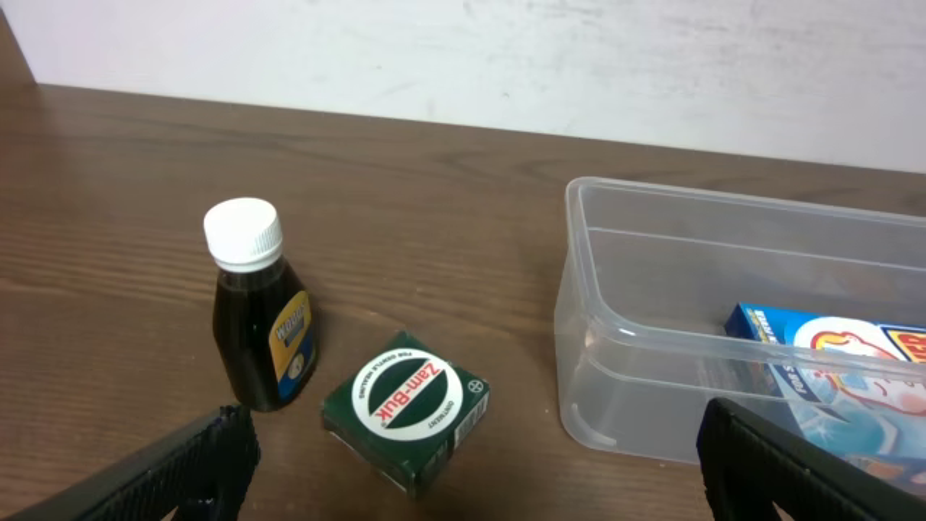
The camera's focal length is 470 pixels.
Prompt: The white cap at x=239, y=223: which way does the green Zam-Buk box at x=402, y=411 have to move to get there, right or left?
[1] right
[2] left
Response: 2

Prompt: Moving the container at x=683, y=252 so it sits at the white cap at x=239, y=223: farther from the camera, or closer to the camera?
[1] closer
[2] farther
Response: 1

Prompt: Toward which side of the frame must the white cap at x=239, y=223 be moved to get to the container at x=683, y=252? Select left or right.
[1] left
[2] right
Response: 2

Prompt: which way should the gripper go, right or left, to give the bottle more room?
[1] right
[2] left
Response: 1

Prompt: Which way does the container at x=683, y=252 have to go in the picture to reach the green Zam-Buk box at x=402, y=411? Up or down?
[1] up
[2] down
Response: 2

